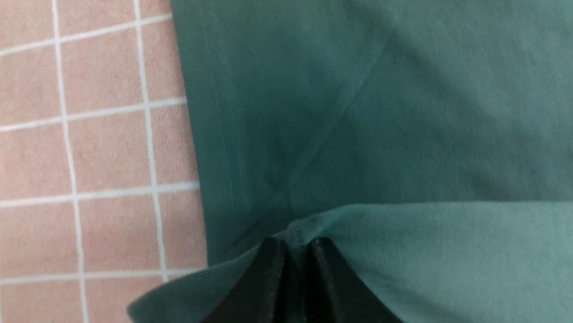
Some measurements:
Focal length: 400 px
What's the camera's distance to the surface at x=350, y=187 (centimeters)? Roughly 15.5 cm
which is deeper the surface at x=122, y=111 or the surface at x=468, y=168 The surface at x=122, y=111
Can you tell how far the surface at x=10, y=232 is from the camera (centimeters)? Roughly 21.9 cm
